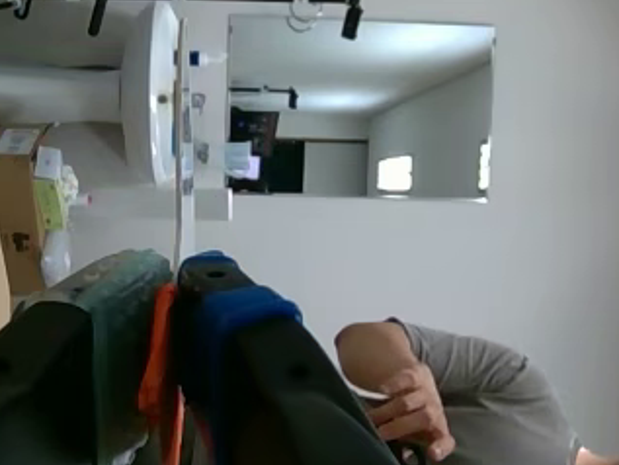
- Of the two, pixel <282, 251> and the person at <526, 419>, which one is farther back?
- pixel <282, 251>
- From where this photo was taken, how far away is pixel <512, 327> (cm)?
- 264.0 cm
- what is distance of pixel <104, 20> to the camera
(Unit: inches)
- 89.6 in
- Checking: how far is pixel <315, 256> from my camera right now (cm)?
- 256.5 cm
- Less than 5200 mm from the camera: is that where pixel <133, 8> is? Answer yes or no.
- yes
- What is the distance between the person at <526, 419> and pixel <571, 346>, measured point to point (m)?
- 1.705 m
